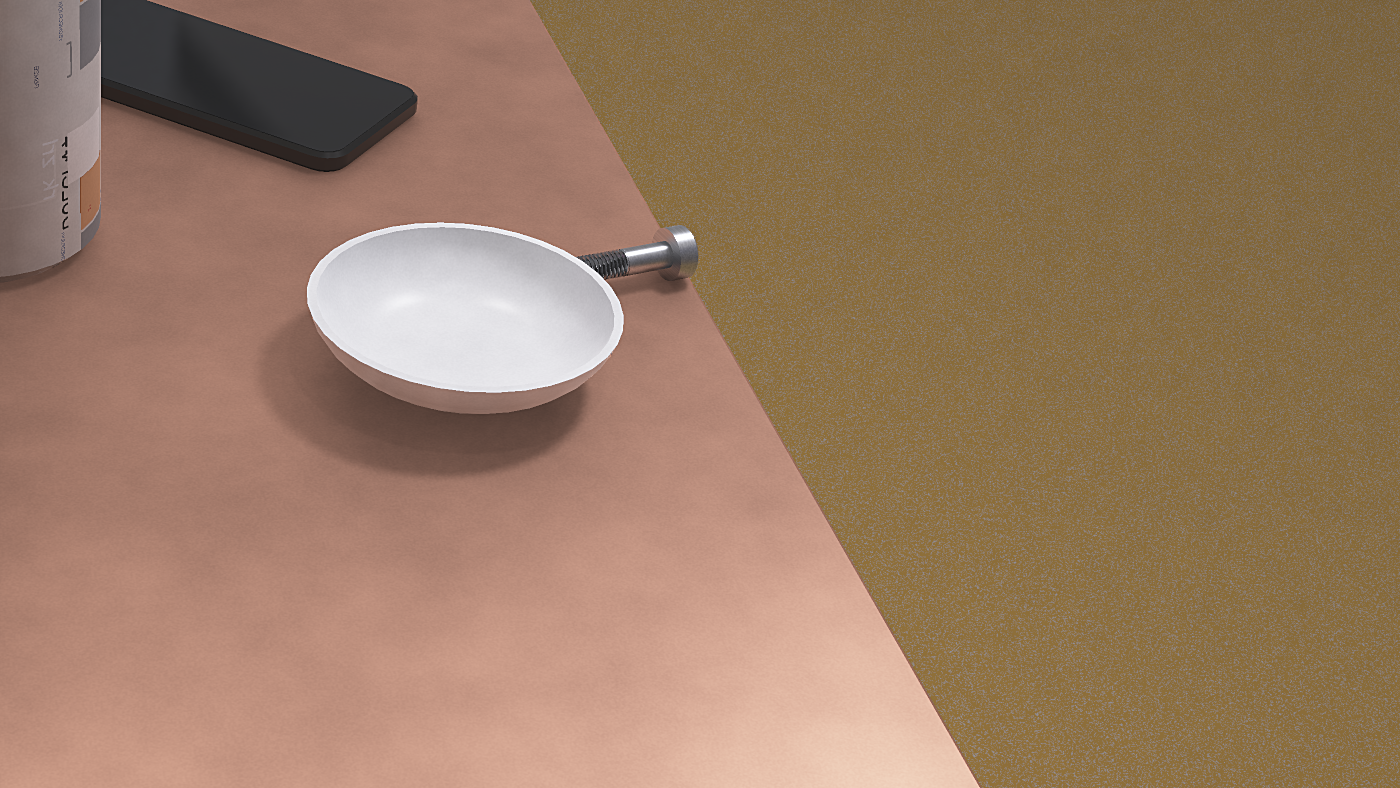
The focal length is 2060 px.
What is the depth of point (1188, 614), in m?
1.95
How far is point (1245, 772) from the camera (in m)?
1.77
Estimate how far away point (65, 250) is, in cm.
66.9
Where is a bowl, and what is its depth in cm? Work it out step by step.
Pixel: (464, 316)
Edge pixels: (313, 318), (622, 318)
Size in pixels = 622 - 313 = 309 px
Actual size ≈ 9.8 cm
Depth = focal length * actual size / size in pixels = 2060 * 9.8 / 309 = 65.3 cm
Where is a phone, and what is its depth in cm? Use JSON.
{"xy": [245, 86], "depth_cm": 78.6}
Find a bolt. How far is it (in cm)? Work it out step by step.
Pixel: (656, 255)
Edge pixels: (593, 269), (697, 248)
Size in pixels = sqrt((697 - 593)^2 + (269 - 248)^2) = 106 px
Actual size ≈ 3.9 cm
Depth = focal length * actual size / size in pixels = 2060 * 3.9 / 106 = 75.8 cm
